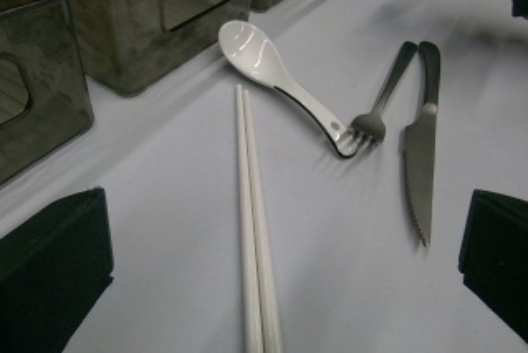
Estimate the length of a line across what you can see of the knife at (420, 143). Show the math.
True size ≈ 1.9 cm
Edge pixels: (404, 142), (434, 144)
Apparent size = √((434 - 404)² + (144 - 142)²) = 30 px
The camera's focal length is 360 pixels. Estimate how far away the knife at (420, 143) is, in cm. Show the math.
Distance = focal length · true size / apparent size = 360 · 1.9 / 30 = 22.8 cm
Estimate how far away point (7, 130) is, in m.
0.164
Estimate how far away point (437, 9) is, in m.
0.395
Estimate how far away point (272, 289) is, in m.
0.164
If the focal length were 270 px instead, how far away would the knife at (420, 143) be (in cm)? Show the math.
Distance = focal length · true size / apparent size = 270 · 1.9 / 30 = 17.1 cm
